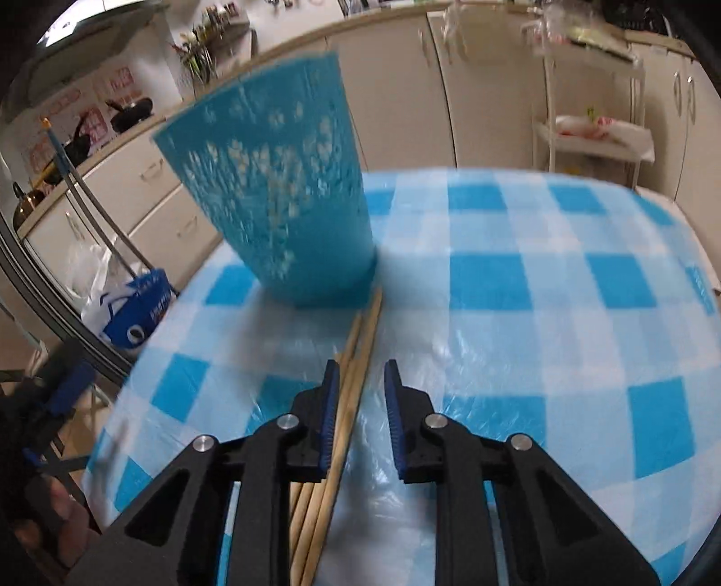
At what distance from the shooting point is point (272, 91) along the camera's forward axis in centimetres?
9.8

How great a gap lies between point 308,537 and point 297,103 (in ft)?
0.729

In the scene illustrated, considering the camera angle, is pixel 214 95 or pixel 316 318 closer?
pixel 214 95

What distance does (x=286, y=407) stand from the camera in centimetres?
16.4

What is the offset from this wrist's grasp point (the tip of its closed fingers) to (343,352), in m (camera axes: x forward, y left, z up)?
(0.052, 0.014, 0.004)

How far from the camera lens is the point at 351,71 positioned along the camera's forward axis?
0.800 m

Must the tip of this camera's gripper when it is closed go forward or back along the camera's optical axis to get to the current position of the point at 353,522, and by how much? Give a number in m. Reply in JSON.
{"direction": "back", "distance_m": 0.020}

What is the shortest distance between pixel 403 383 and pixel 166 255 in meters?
1.308

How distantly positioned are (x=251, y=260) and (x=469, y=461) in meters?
0.177

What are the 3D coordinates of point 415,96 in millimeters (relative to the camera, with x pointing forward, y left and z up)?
(824, -200, 786)

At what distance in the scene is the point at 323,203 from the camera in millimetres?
159

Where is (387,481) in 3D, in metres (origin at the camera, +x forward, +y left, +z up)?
(0.121, -0.013, -0.092)

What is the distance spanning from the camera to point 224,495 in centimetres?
6.1

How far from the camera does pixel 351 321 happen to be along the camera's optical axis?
197 mm

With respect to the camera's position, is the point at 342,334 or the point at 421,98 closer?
the point at 342,334

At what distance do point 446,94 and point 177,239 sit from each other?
1.321m

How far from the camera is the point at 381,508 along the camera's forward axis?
111 mm

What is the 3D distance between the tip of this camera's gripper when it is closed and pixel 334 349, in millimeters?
59

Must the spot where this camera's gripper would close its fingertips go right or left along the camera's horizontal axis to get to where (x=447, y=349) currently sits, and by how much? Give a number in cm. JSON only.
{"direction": "right", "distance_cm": 5.1}

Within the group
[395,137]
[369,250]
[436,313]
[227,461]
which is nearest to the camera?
[227,461]

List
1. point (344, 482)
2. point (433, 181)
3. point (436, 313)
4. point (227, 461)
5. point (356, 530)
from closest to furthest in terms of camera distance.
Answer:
1. point (227, 461)
2. point (356, 530)
3. point (344, 482)
4. point (436, 313)
5. point (433, 181)

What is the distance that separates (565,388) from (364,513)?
0.130 metres

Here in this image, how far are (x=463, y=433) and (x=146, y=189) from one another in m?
1.397

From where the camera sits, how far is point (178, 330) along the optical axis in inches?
9.50

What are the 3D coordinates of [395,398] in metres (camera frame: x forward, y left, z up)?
(0.098, -0.012, -0.035)

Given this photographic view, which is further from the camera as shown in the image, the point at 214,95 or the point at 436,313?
the point at 436,313

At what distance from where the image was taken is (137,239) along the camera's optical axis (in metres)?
0.877
